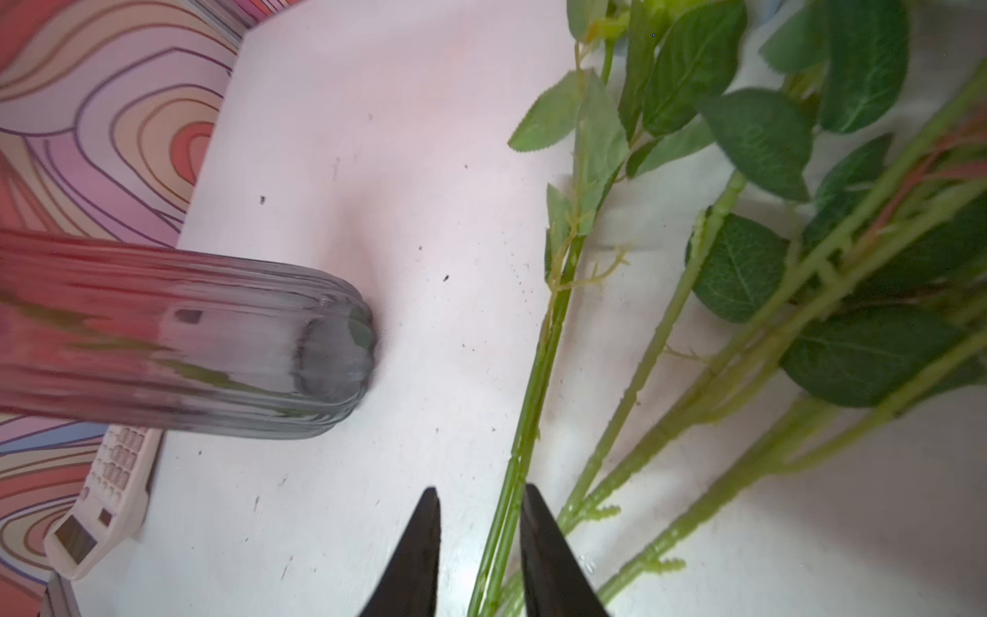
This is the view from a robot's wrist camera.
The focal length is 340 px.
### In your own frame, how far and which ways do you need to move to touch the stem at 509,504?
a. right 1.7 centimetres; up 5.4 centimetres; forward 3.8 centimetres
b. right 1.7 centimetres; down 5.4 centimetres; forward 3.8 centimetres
b. right 1.7 centimetres; down 5.4 centimetres; forward 3.8 centimetres

